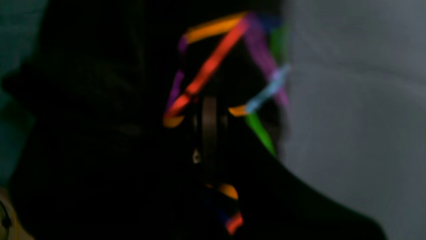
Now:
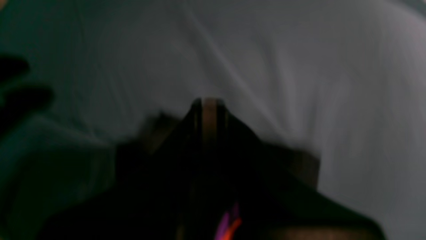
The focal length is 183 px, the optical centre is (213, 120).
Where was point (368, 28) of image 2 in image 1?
out of view
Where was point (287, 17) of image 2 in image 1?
out of view
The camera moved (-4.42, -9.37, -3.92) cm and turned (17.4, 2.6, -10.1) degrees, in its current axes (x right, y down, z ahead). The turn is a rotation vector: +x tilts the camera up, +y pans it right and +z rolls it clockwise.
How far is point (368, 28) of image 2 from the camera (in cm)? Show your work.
In image 1: out of view, so can't triangulate
Depth ≈ 27.0 cm
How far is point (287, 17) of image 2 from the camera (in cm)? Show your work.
In image 1: out of view, so can't triangulate
Depth ≈ 26.8 cm
